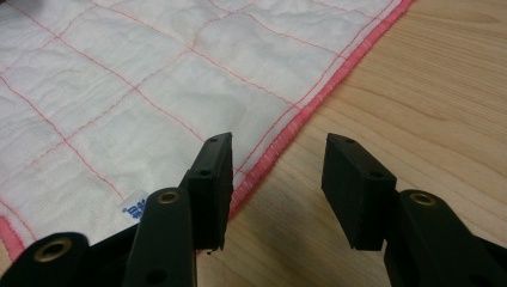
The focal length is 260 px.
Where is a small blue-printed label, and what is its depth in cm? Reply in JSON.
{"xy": [133, 206], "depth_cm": 12.0}
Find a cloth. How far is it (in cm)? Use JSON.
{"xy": [136, 77], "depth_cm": 16.3}
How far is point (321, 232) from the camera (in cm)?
10.9
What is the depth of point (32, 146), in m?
0.143
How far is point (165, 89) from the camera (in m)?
0.156
